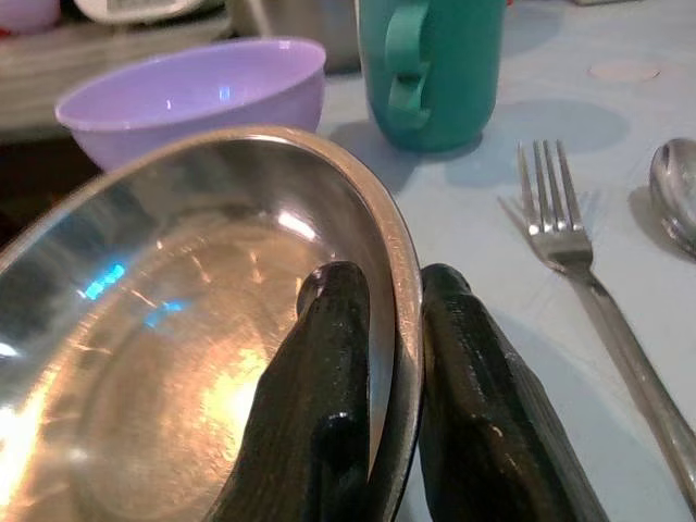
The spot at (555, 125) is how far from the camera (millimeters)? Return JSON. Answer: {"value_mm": 277}
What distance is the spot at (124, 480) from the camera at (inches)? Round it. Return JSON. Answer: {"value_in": 5}
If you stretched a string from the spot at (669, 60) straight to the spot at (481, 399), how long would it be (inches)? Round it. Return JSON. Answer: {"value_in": 16}
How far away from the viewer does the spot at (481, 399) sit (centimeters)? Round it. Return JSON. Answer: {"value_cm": 6}
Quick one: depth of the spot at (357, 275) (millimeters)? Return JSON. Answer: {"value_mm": 86}
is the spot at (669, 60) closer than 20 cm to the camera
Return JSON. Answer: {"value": false}
